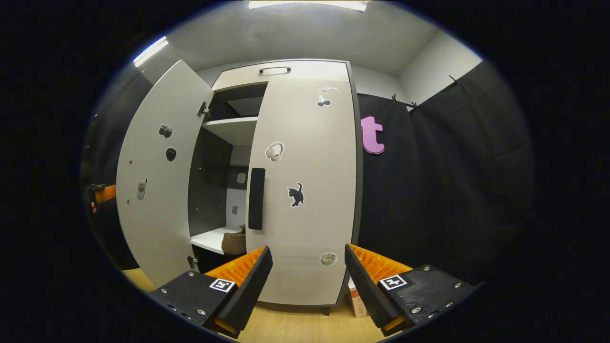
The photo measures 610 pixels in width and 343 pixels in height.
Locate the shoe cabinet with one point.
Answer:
[286, 69]

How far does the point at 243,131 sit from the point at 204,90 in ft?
0.791

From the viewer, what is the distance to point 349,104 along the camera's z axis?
1.197 feet

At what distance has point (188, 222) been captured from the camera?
36.6 centimetres

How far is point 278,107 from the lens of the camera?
1.225 ft

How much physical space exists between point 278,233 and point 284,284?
0.578 feet

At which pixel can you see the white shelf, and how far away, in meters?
(209,238), 0.422 meters

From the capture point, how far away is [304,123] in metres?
0.361

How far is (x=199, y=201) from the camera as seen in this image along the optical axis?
0.454 meters

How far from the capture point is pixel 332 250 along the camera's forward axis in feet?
1.022

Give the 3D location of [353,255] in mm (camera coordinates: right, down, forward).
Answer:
(44, 84, 118)

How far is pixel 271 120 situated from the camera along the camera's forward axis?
0.367 meters

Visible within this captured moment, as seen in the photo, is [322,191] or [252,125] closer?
[322,191]

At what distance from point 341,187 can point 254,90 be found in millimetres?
473

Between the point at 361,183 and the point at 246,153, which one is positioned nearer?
the point at 361,183

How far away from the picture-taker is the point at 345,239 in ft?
1.032

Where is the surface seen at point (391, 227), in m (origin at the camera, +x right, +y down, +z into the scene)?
(0.486, 0.340, 0.719)

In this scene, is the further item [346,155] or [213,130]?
[213,130]

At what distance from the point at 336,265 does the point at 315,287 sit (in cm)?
10.2
